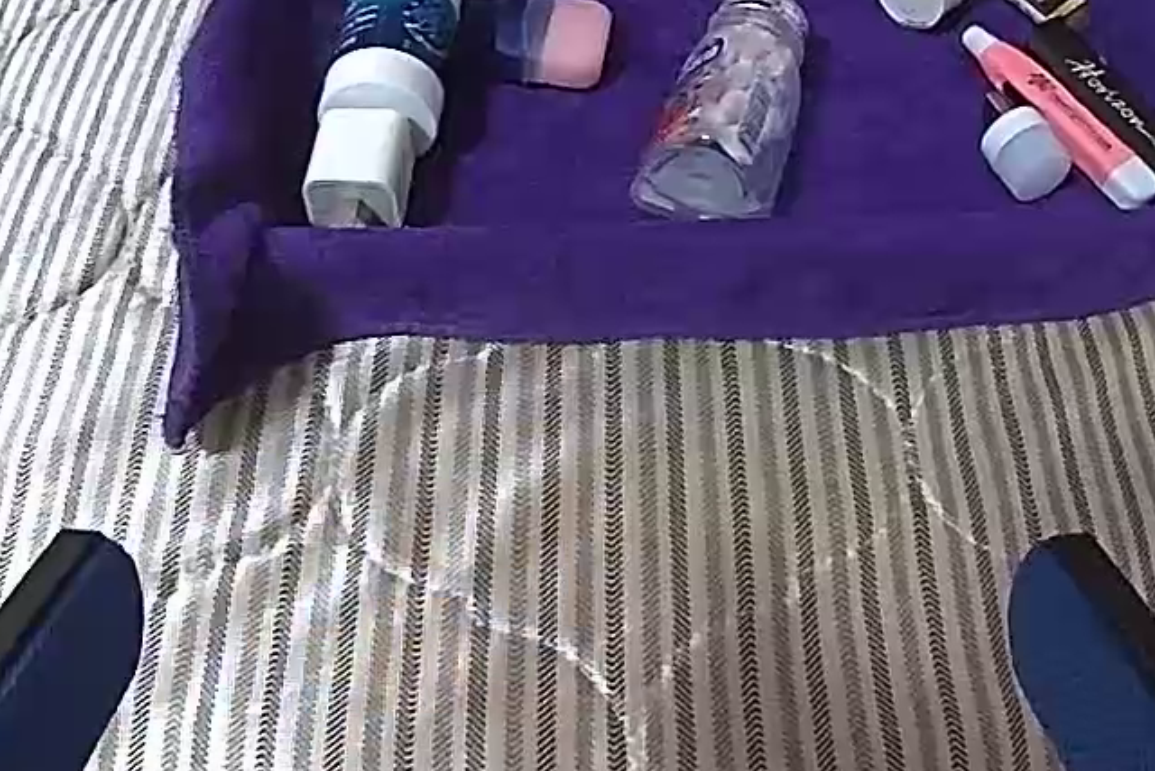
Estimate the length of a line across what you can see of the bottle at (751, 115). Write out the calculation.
Real span ≈ 3.9 cm
Edge pixels: (672, 89), (797, 131)
Span in the image = √((797 - 672)² + (131 - 89)²) = 132 px
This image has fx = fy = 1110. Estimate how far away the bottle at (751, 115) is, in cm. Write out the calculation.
Distance from the camera = focal length · real span / span in the image = 1110 · 3.9 / 132 = 32.8 cm
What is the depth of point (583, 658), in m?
0.25
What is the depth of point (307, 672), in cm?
24.3
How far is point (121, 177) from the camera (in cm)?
33.9
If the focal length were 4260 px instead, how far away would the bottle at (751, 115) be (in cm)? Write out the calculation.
Distance from the camera = focal length · real span / span in the image = 4260 · 3.9 / 132 = 125.9 cm
